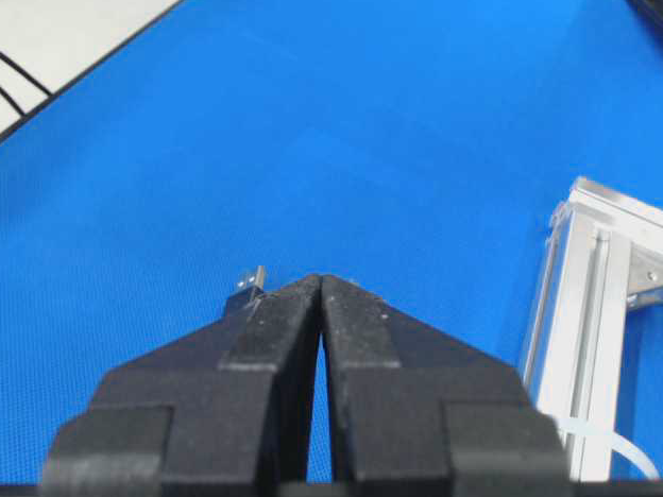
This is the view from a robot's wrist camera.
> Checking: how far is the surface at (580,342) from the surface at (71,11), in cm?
33.4 cm
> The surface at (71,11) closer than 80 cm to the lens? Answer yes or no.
yes
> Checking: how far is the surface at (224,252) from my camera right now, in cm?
29.4 cm
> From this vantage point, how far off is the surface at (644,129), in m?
0.437 m
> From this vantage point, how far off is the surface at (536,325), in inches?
11.3 in
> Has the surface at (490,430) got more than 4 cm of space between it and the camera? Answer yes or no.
yes
